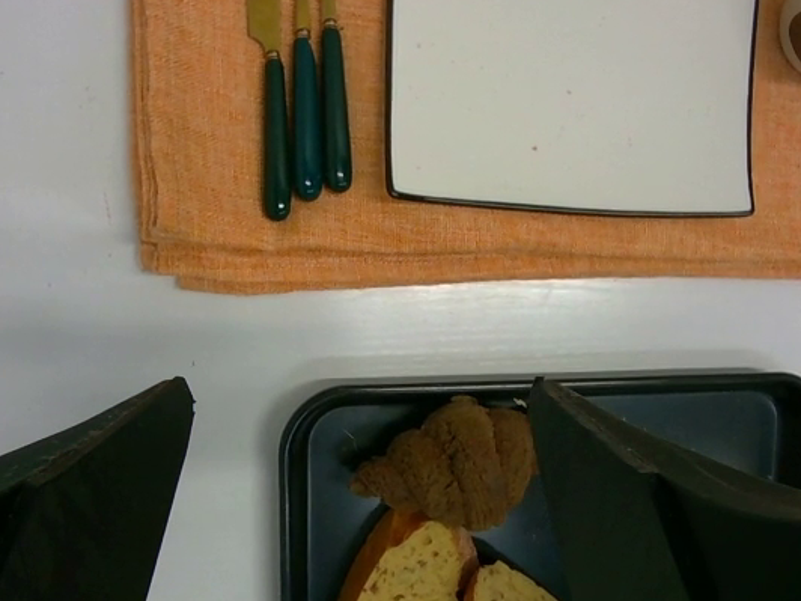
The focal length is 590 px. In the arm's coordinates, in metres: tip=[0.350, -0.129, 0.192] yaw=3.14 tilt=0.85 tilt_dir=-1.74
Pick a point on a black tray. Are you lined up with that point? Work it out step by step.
Black tray: pixel (756, 422)
Where the gripper would land if lowered vertically: (311, 339)
Error right in the picture ≈ 0.290 m
Error up in the picture ≈ -0.062 m
Picture right, in the arm's axes = (cos(yaw), sin(yaw)) = (cos(3.14), sin(3.14)) = (-1.000, 0.002)
Picture up, in the arm's axes = (-sin(yaw), cos(yaw)) = (-0.002, -1.000)
Move = error right × picture right + error up × picture up = 0.290 × (-1.000, 0.002) + (-0.062) × (-0.002, -1.000) = (-0.290, 0.063) m
Goal = tip + move = (0.350, -0.129) + (-0.290, 0.063) = (0.060, -0.066) m
Length of the move = √((-0.290)² + 0.063²) = 0.297 m
Lined up (within 0.02 m)? 0.297 ≥ 0.02, so no
